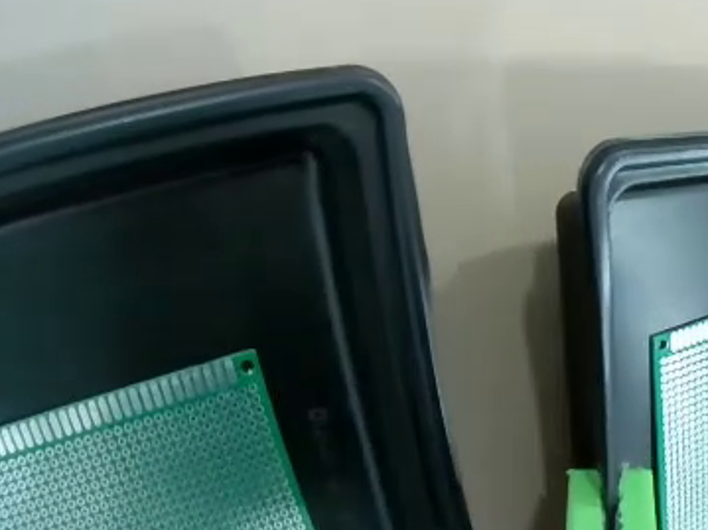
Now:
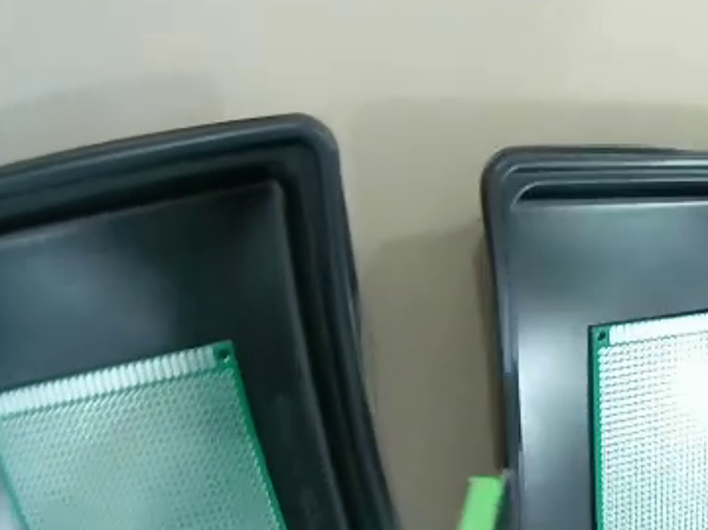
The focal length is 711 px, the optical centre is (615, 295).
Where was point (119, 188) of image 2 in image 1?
[126, 162]
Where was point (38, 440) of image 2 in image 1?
[24, 489]
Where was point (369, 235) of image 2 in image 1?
hidden
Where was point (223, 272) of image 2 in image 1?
[245, 267]
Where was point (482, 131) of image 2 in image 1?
[531, 93]
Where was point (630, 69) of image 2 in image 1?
[677, 29]
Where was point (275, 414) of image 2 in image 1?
[311, 433]
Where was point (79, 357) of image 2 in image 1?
[69, 383]
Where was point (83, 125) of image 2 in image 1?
[63, 93]
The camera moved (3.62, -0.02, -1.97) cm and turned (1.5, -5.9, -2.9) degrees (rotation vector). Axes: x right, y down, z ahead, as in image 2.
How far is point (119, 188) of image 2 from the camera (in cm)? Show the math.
Match in image 1: (126, 162)
Lens distortion: too large to triangulate
Depth ≈ 12.3 cm
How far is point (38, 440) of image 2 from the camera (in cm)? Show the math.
Match in image 1: (24, 489)
Lens distortion: too large to triangulate
Depth ≈ 14.0 cm
